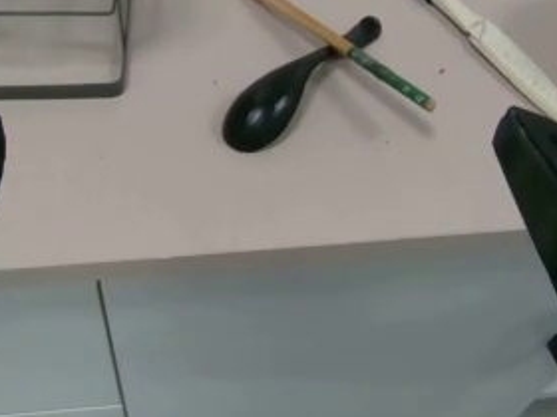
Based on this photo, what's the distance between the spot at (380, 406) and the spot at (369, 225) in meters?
Roughly 0.282 m

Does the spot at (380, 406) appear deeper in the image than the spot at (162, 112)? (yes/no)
Yes

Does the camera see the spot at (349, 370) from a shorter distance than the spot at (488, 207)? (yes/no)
No

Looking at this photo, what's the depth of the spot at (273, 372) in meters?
Roughly 0.494 m

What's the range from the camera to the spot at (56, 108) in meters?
Roughly 0.402 m

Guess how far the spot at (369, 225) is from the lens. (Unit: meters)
Roughly 0.362 m

